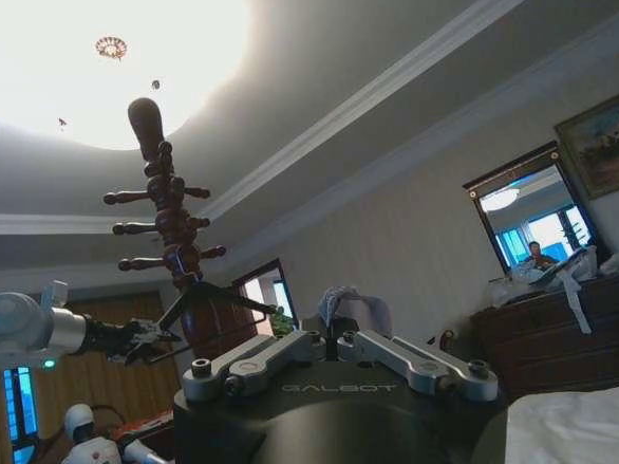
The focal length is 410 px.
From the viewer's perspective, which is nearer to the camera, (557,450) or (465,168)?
(557,450)

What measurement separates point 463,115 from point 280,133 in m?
1.592

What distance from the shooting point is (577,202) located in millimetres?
2998

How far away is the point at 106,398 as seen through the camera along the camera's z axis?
4664 millimetres

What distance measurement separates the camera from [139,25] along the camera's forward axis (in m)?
1.892

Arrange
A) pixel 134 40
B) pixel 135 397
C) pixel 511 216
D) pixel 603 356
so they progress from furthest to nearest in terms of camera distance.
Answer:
pixel 135 397 > pixel 511 216 > pixel 603 356 > pixel 134 40

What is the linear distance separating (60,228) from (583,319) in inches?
152.63

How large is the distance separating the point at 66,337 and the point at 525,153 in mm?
3399

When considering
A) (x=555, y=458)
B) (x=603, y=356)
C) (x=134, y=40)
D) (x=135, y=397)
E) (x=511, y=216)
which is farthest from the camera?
(x=135, y=397)

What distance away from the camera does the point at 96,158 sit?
9.057 feet

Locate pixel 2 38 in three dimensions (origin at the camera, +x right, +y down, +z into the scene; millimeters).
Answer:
(-1314, -829, 1735)

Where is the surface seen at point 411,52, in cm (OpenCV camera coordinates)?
(67.4, -119.2, 273.2)

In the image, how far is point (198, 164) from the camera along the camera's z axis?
10.794 ft

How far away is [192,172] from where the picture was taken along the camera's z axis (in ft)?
11.127

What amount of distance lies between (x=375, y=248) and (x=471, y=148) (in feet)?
4.244

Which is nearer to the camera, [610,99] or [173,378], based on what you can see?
[610,99]

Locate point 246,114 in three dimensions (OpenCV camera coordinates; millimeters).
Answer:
(-435, -810, 2845)

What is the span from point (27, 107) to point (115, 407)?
3.772 meters

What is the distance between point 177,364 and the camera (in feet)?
16.917

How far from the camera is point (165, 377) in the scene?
526.3 centimetres

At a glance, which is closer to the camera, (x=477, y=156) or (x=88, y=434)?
(x=88, y=434)

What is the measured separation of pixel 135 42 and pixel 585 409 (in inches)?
91.85

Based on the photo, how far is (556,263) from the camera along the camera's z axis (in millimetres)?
2818
